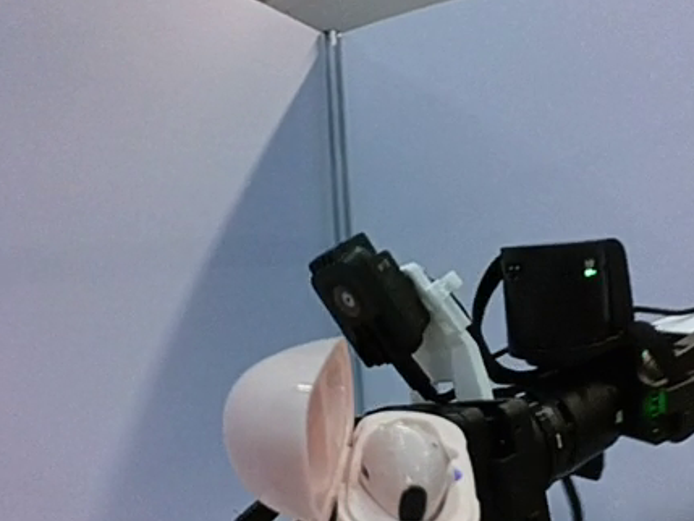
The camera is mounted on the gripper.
Question: Find how much deeper the surface at (361, 397) is than the pink case at (368, 520) in this image. Use millimeters. Roughly is fine. Answer in JSON.
Answer: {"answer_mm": 995}

Question: What is the depth value of the surface at (686, 285), in millimeters? Roughly is fine. Answer in JSON.
Answer: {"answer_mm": 712}

Question: How far into the scene is the surface at (332, 49), counting from the camera, in millimeters? Roughly is fine. Answer in JSON.
Answer: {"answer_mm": 1057}

